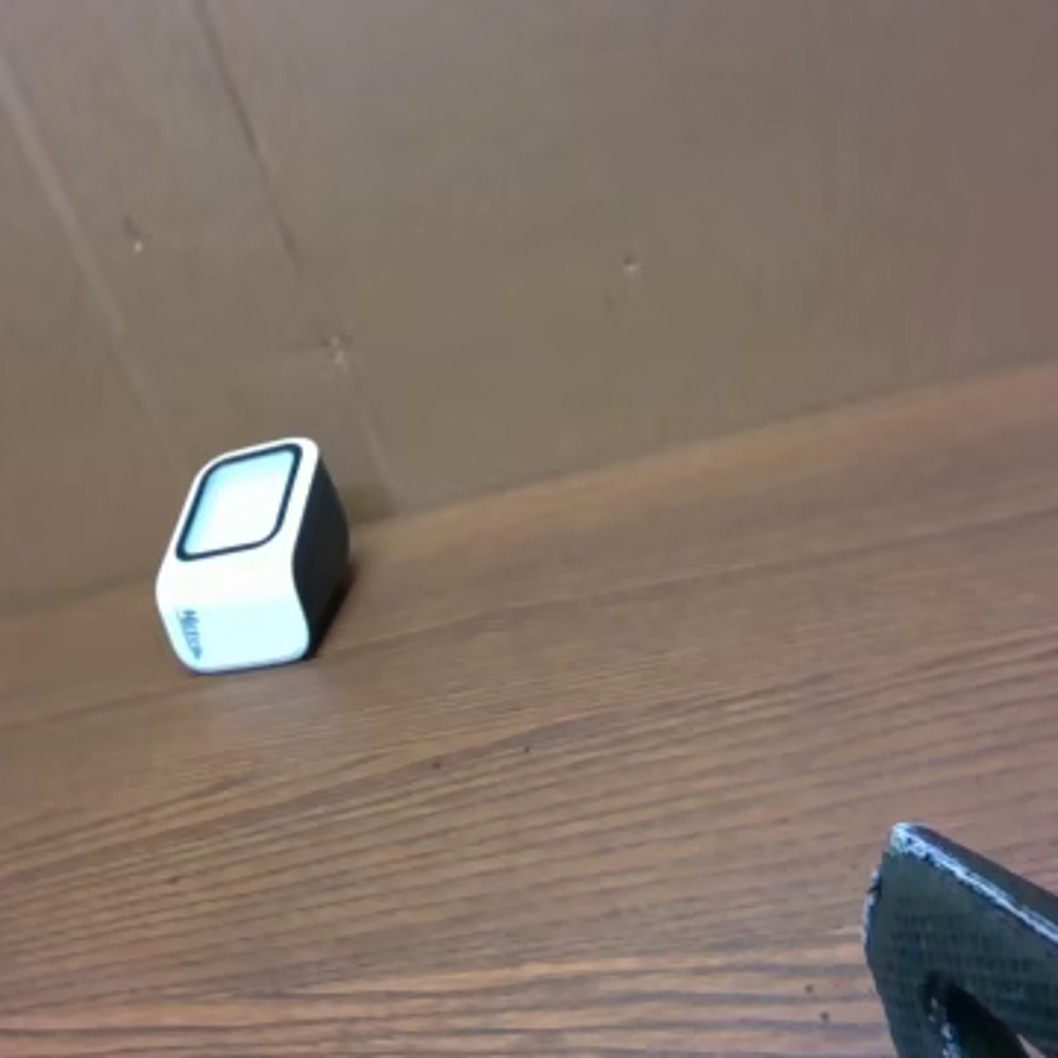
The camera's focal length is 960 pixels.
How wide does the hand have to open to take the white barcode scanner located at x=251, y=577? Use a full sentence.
Width-wise, the white barcode scanner located at x=251, y=577 comes in at 11.0 cm.

